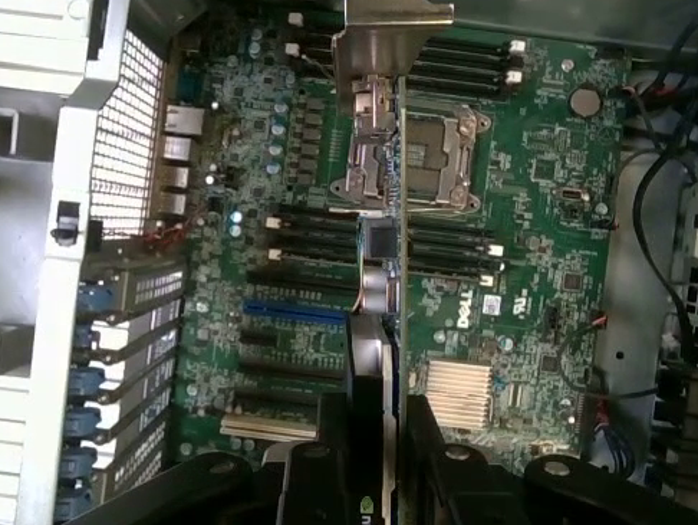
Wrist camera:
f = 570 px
From the camera, how far is pixel (61, 17)? I need it in cm. A rough figure will do. Just the number.
Answer: 40
Tell me the distance from the viewpoint to pixel (397, 137). I need it in cm. A rough figure will do. Just the number.
Answer: 16
Pixel (219, 242) — depth? I need it in cm. A rough figure will do. Just the number.
Answer: 39
Which is closer to where the photo was taken from, pixel (583, 335) or pixel (374, 394)?
Answer: pixel (374, 394)
dist pixel (28, 380) to pixel (3, 381)? I need it in cm. A rough figure will do. Just the number.
Answer: 2
